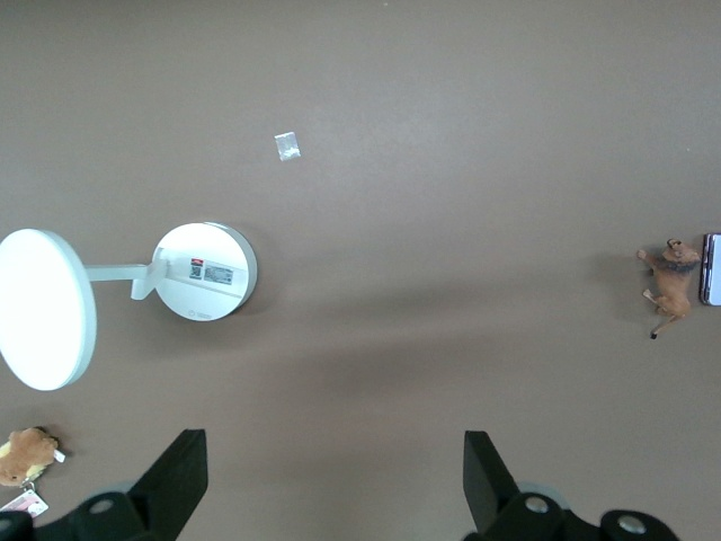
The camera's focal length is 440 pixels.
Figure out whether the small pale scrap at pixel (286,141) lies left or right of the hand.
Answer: Left, no doubt.
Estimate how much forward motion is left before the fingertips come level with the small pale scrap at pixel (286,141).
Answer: About 37.2 centimeters.
